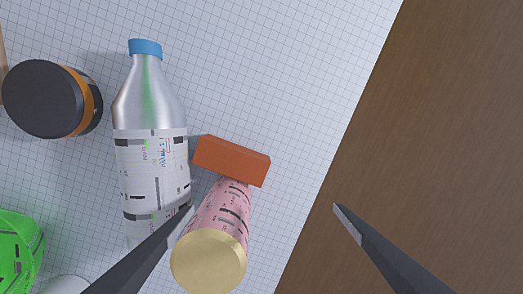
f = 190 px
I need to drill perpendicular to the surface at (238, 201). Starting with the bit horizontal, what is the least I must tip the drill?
0°.
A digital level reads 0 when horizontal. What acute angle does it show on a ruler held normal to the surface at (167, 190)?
48°.
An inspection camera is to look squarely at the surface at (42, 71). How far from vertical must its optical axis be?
0°.
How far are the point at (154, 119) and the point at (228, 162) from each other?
3.3 inches.
